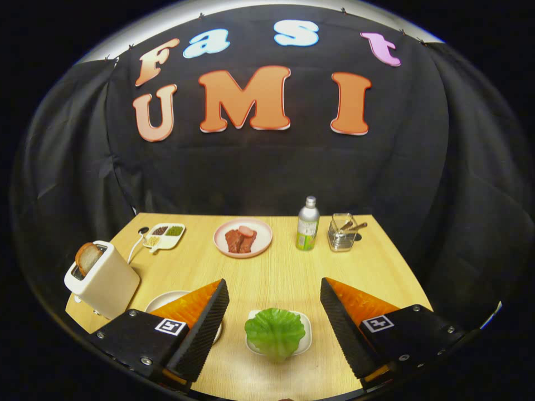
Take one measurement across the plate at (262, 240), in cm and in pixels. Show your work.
Physical size ≈ 22.0 cm
Opposite edges: (213, 238), (272, 238)
Size in pixels = 272 − 213 = 59 px
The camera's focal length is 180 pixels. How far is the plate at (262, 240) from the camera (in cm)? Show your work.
Distance = focal length × physical size ÷ size in pixels = 180 × 22.0 ÷ 59 = 67.1 cm
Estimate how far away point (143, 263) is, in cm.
49.9
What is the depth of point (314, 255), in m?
0.587
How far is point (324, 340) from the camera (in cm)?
28.8
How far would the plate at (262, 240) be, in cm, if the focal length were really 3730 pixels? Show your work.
Distance = focal length × physical size ÷ size in pixels = 3730 × 22.0 ÷ 59 = 1390.8 cm
